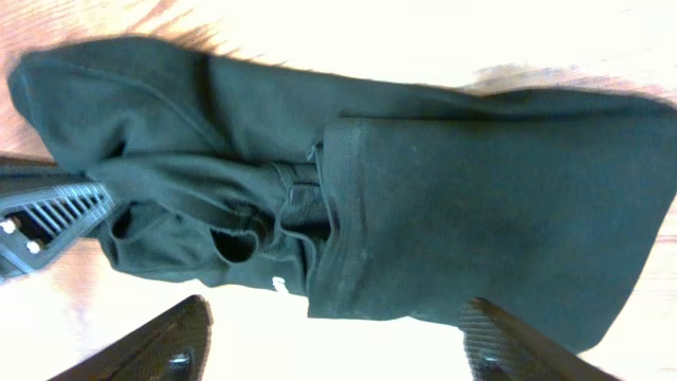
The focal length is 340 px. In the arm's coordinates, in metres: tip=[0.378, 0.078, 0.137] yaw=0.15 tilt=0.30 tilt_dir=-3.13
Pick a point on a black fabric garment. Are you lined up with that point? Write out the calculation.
Black fabric garment: at (413, 197)
Where the gripper would land: (397, 173)
Error right in the image ~ 0.010 m
Error up in the image ~ -0.015 m
Image right, in the arm's axes = (cos(yaw), sin(yaw)) = (cos(0.15), sin(0.15)) = (0.989, 0.149)
Image up, in the arm's axes = (-sin(yaw), cos(yaw)) = (-0.149, 0.989)
Move = error right * image right + error up * image up = 0.010 * (0.989, 0.149) + (-0.015) * (-0.149, 0.989) = (0.012, -0.013) m
Goal = tip + move = (0.378, 0.078) + (0.012, -0.013) = (0.390, 0.065) m
Distance to move = sqrt(0.012**2 + (-0.013)**2) = 0.018 m
Lined up (within 0.02 m)? 0.018 < 0.02, so yes
